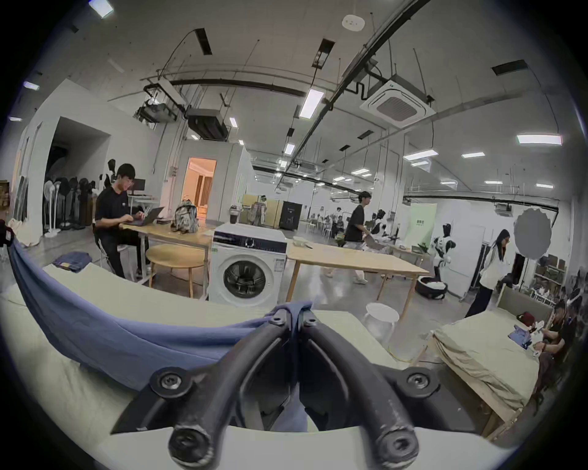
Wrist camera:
Input: Which of point 186,110 and point 288,82 is the camera farther from?
(a) point 288,82
(b) point 186,110
Output: b
Input: Distance of point 206,139 from the lens?
(a) 11.11 meters
(b) 2.43 meters
(c) 5.20 meters
Output: c
Input: camera to point 356,295 distance pls
(a) 4.26 meters
(b) 2.74 meters
(c) 1.77 meters
(d) 6.63 meters
Output: b
Input: Let me know the depth of point 231,250.
(a) 4.54 meters
(b) 2.39 meters
(c) 1.25 meters
(d) 8.65 meters
Output: c
